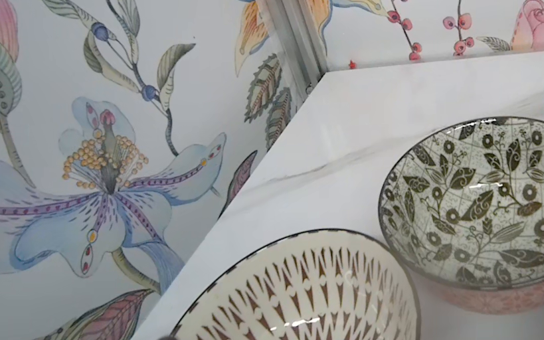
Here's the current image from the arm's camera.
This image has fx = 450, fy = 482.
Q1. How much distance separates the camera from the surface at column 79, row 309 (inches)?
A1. About 15.3 in

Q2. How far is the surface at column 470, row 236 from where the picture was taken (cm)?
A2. About 25.0 cm

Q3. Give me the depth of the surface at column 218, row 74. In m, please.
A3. About 0.488 m

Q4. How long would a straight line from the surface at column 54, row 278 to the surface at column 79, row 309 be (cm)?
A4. About 2.9 cm

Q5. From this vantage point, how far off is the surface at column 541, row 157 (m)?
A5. About 0.230 m

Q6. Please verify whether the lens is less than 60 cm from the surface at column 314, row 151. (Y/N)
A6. Y

